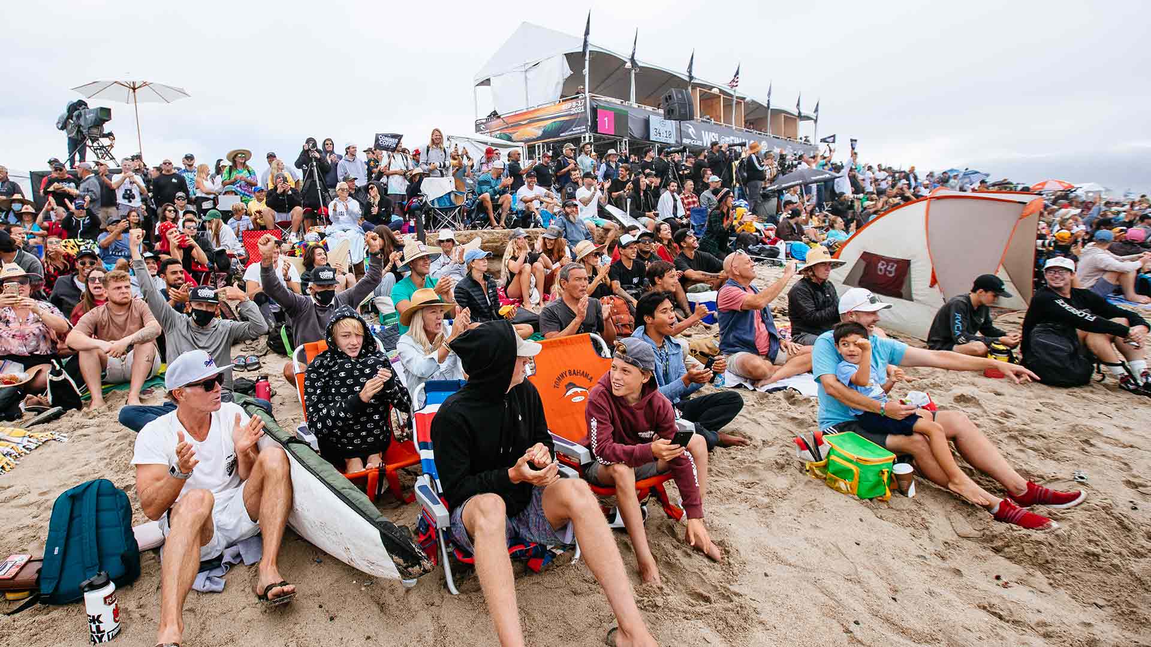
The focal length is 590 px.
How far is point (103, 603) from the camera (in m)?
2.50
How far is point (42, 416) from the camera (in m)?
4.95
